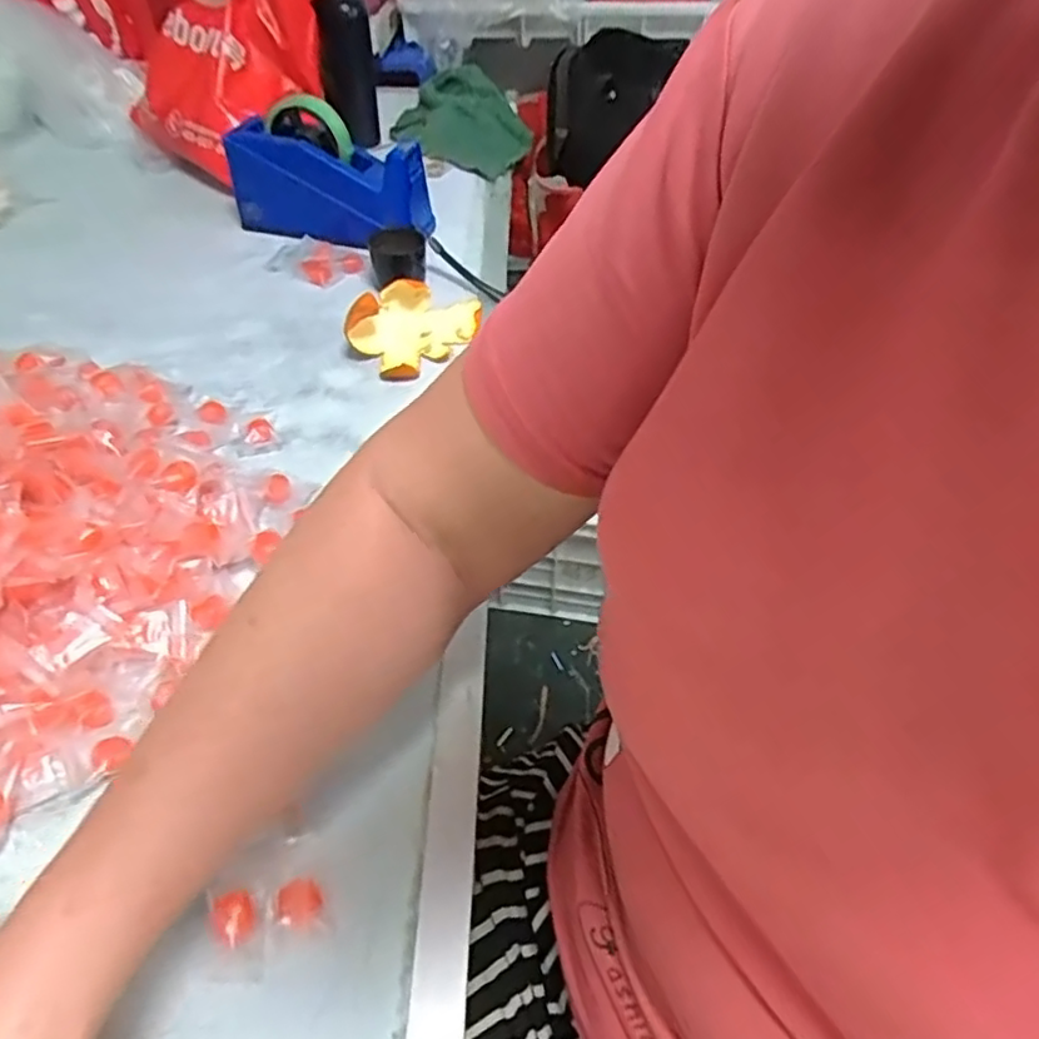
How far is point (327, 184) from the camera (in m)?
0.717
